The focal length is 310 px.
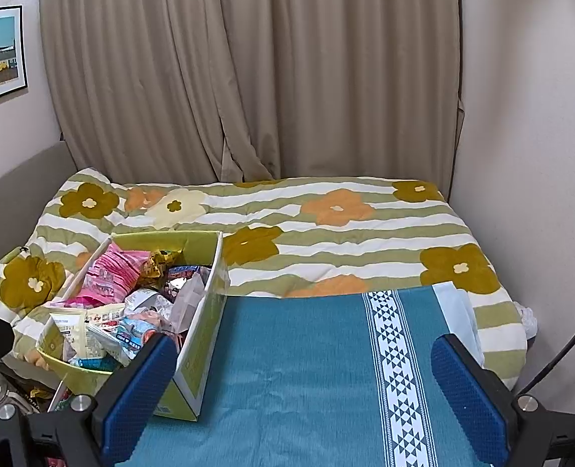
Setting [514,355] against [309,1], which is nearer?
[514,355]

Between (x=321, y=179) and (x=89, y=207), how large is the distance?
3.494 ft

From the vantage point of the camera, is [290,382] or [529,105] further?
[529,105]

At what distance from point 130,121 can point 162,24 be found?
0.530 metres

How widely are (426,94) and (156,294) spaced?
1.403 meters

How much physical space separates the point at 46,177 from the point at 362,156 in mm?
1630

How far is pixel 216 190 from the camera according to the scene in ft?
4.476

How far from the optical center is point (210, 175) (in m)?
1.559

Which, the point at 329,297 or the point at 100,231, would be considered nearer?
the point at 329,297

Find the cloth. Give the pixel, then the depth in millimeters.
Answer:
[300,409], 370 millimeters

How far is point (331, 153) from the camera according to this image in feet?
4.775

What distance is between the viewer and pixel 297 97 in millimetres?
1350

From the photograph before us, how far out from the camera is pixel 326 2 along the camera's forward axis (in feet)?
3.441

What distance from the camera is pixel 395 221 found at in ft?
3.517

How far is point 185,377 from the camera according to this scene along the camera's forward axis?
13.00 inches

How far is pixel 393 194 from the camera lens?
1.247 meters

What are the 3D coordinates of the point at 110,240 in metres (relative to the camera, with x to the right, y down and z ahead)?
(-0.359, 0.009, 0.551)

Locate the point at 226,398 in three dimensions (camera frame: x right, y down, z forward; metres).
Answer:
(-0.089, 0.232, 0.387)
